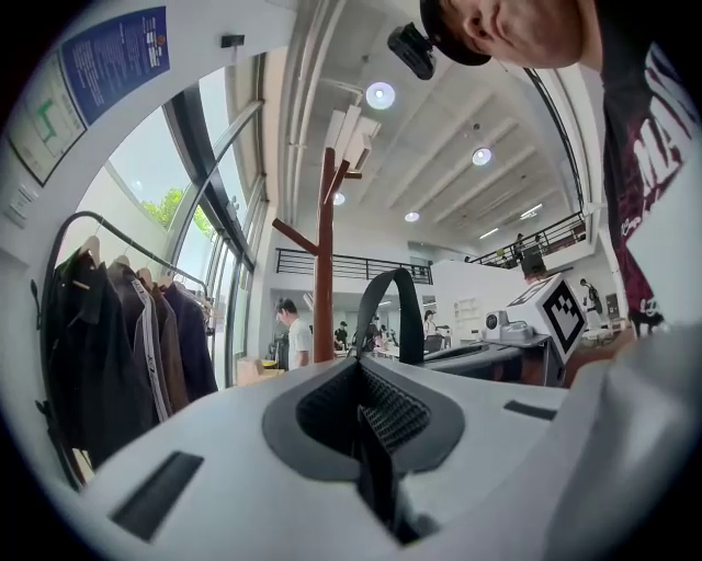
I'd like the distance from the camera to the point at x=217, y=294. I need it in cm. About 171.2 cm
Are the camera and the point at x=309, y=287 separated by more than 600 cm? Nope
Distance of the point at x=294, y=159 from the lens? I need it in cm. About 307.1 cm
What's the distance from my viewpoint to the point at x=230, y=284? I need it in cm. About 230.2 cm
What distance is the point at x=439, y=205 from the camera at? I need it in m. About 5.682 m
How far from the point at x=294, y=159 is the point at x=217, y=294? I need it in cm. About 316.0 cm
